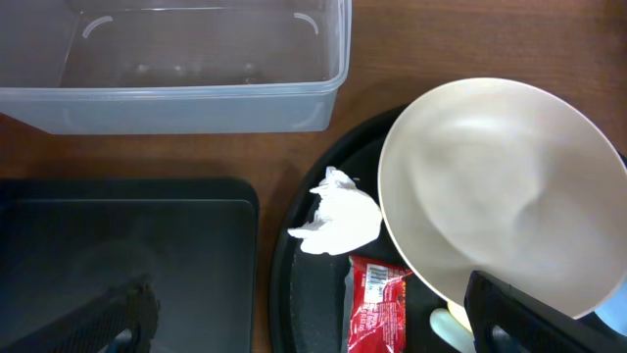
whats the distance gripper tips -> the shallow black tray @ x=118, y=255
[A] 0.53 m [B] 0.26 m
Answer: B
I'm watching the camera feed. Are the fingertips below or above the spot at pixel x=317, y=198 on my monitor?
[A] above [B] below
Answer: B
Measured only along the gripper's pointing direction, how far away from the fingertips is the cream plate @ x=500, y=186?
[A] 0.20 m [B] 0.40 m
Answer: A
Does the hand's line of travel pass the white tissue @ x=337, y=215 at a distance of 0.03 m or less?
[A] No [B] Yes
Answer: A
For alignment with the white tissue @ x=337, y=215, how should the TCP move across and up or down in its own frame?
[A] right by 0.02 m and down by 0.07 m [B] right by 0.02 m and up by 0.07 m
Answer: A
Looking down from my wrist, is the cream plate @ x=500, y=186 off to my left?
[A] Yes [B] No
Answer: B
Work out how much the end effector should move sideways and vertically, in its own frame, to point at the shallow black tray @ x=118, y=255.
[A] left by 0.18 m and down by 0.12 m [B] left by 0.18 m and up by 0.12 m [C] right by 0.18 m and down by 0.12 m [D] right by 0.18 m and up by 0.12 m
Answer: A
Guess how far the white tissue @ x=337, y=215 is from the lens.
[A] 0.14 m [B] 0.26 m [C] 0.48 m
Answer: B
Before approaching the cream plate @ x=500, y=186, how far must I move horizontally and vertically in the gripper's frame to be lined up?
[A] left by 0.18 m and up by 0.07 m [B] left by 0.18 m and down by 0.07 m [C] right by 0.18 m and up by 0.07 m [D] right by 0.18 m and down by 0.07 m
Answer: D
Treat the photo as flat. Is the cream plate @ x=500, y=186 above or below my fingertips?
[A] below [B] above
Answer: B
